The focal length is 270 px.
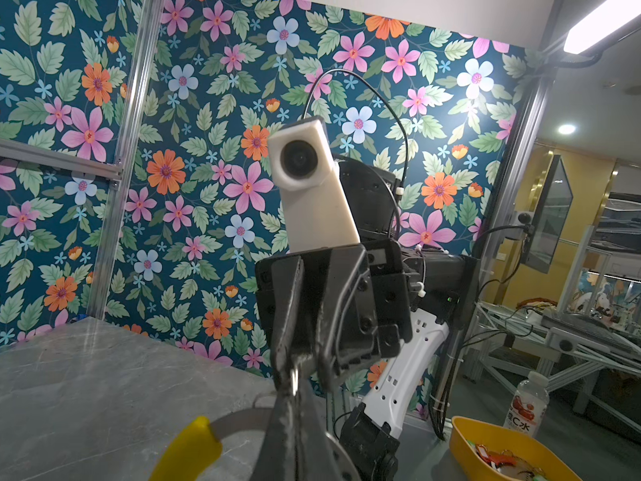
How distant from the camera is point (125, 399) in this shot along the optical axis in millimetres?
500

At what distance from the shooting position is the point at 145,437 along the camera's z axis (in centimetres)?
44.3

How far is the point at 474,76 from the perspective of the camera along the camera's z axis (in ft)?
2.363

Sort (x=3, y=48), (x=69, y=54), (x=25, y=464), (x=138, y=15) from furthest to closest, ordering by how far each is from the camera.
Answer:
1. (x=138, y=15)
2. (x=69, y=54)
3. (x=3, y=48)
4. (x=25, y=464)

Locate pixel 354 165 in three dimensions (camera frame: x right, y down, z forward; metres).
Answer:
(0.029, -0.063, 0.248)

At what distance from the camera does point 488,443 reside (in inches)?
27.64

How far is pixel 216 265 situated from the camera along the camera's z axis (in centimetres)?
76.6

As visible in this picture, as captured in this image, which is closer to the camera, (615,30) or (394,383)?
(394,383)

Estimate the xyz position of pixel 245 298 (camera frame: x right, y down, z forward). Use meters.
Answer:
(-0.223, 0.161, 0.772)

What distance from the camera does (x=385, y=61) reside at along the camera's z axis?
719 millimetres

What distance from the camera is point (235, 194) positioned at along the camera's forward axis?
751 mm

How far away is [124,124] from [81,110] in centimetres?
12.5

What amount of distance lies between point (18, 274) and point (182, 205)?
38.2cm

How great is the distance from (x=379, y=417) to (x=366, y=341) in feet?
1.221

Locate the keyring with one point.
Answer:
[195,445]

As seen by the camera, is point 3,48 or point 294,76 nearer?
point 3,48

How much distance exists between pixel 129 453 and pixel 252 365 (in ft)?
1.278

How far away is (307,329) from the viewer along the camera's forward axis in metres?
0.138
